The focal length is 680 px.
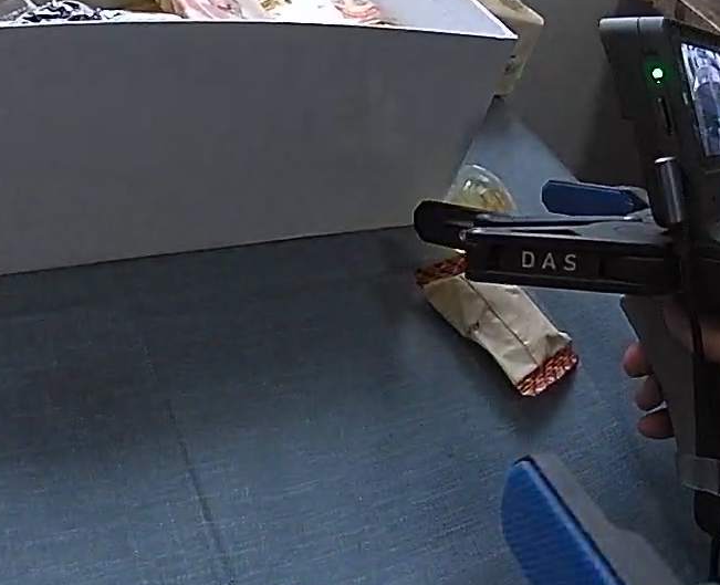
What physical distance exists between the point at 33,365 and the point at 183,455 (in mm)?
69

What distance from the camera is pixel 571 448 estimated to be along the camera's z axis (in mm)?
307

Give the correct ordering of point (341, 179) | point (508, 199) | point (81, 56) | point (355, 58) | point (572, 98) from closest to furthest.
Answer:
point (81, 56) → point (355, 58) → point (341, 179) → point (508, 199) → point (572, 98)

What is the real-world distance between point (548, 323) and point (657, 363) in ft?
0.24

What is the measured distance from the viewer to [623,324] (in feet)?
1.26

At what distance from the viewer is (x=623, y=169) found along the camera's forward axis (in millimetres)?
955

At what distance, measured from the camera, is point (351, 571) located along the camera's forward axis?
0.764ft

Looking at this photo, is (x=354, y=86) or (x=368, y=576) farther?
(x=354, y=86)

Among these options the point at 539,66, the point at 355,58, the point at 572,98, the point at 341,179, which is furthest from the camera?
the point at 572,98

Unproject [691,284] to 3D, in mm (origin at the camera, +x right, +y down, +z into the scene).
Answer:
(123, -2, 230)

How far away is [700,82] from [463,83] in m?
0.12

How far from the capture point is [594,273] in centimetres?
24.6

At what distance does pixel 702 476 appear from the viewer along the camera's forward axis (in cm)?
26.2

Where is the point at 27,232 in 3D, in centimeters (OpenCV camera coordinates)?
(-13.5, -2.4, 25.3)

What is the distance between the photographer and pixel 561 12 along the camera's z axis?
0.68 m

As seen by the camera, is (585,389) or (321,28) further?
(585,389)

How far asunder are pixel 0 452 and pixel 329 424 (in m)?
0.13

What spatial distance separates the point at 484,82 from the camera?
1.040 ft

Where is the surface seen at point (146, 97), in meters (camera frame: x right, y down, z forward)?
(-0.077, -0.072, 0.233)

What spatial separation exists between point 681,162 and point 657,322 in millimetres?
66

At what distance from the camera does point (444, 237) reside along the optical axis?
303 mm

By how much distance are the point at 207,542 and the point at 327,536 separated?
4.5 centimetres

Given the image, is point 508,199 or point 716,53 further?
point 508,199
